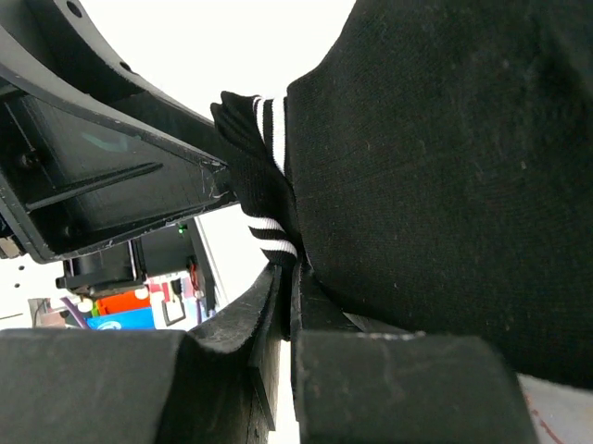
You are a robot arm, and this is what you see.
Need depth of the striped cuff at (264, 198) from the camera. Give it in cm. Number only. 13.7
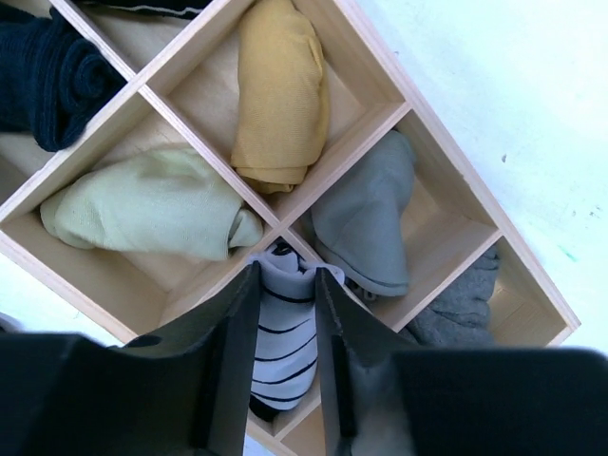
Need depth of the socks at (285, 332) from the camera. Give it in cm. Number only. 15.3
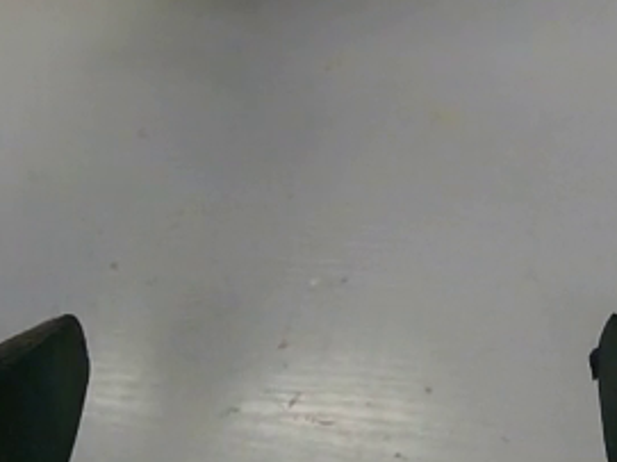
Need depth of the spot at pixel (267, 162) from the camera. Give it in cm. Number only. 46.9
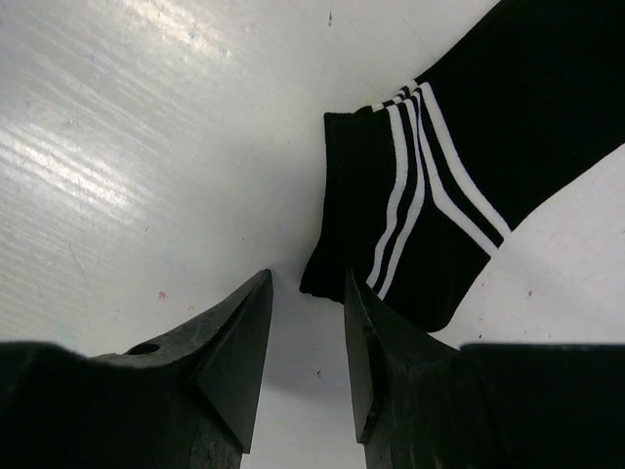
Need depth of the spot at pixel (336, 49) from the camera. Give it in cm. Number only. 13.5
